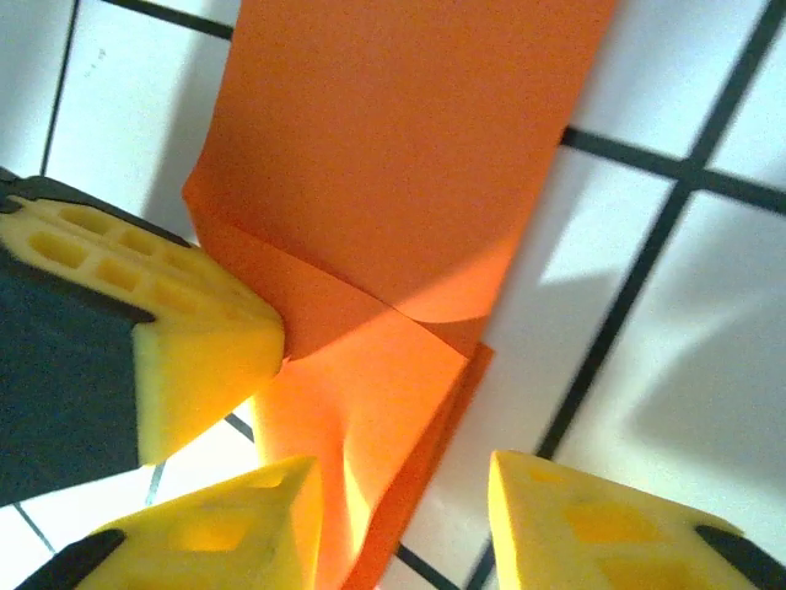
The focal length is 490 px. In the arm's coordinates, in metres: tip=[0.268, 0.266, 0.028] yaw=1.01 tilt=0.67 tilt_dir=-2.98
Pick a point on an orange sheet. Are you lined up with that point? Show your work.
Orange sheet: pixel (366, 178)
Spot straight below the gripper: (438, 454)
Gap right in the picture ≈ -0.016 m
Gap up in the picture ≈ 0.063 m
Picture right, in the arm's axes = (cos(yaw), sin(yaw)) = (cos(1.01), sin(1.01)) = (0.532, 0.847)
Picture up, in the arm's axes = (-sin(yaw), cos(yaw)) = (-0.847, 0.532)
Move = gap right × picture right + gap up × picture up = -0.016 × (0.532, 0.847) + 0.063 × (-0.847, 0.532) = (-0.062, 0.020) m
Goal = tip + move = (0.268, 0.266) + (-0.062, 0.020) = (0.206, 0.286) m
Distance to move = √((-0.062)² + 0.020²) = 0.065 m
Lined up (within 0.02 m)? 0.065 ≥ 0.02, so no
